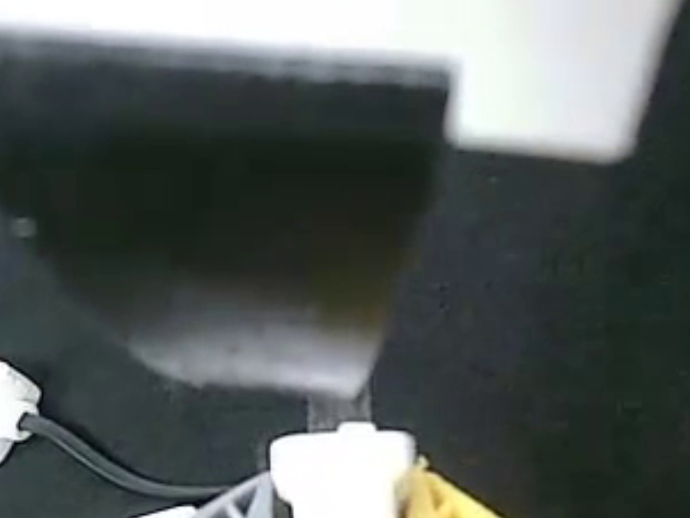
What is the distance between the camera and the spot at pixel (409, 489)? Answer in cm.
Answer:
12.1
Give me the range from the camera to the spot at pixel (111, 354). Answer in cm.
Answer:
33.2
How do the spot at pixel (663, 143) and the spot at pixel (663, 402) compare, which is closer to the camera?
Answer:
spot at pixel (663, 402)
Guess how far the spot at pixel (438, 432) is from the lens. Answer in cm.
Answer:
24.4
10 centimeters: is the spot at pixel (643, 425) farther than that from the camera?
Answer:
yes
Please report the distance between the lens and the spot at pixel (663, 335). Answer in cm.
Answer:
23.2
